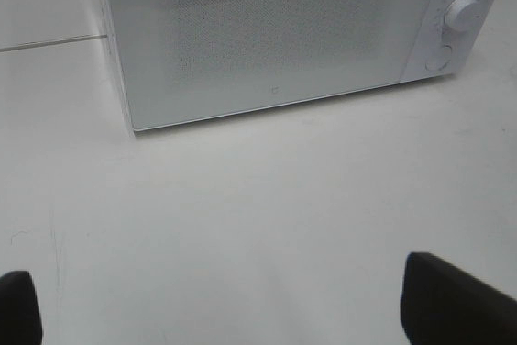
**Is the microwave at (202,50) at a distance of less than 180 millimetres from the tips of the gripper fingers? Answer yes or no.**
No

